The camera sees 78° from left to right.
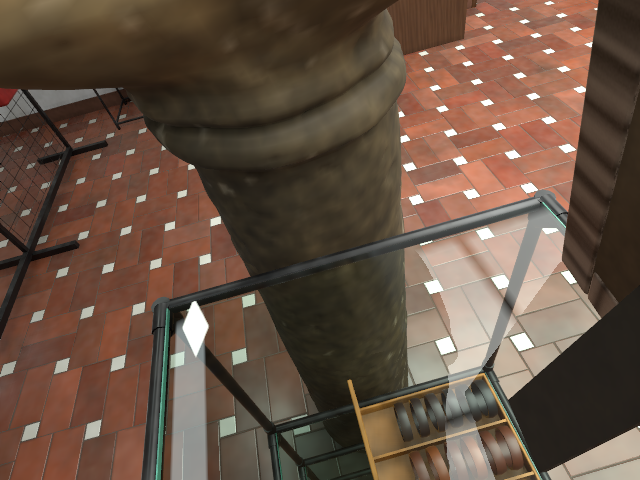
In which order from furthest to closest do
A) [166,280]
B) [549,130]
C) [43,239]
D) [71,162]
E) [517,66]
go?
[71,162], [517,66], [43,239], [549,130], [166,280]

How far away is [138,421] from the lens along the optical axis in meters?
1.45

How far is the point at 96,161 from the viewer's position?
8.967 ft

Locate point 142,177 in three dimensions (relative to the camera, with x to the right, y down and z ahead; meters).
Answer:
(-1.129, -0.397, 2.504)

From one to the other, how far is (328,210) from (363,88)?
14.2 centimetres

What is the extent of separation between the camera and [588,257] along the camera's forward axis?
12.44 inches

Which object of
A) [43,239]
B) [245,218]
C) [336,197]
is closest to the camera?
[336,197]

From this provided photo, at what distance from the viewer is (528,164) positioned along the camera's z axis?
197.9cm

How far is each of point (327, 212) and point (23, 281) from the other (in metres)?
2.24

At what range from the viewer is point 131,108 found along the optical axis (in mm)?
3187

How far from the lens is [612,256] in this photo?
282mm

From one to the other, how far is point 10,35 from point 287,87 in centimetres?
18.9

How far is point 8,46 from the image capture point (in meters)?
0.23

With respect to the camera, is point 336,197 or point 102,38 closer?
point 102,38

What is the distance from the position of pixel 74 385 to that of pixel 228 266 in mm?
779

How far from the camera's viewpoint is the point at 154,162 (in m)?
2.60

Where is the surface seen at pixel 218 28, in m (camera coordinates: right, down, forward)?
(-0.069, -0.145, 0.270)

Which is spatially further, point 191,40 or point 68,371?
point 68,371

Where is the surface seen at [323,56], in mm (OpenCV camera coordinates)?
(3, -155, 333)

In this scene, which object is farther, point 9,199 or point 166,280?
point 9,199

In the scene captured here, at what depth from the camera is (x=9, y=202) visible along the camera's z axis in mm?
2581

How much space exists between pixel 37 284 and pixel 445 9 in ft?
10.15

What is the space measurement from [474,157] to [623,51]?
6.652 ft
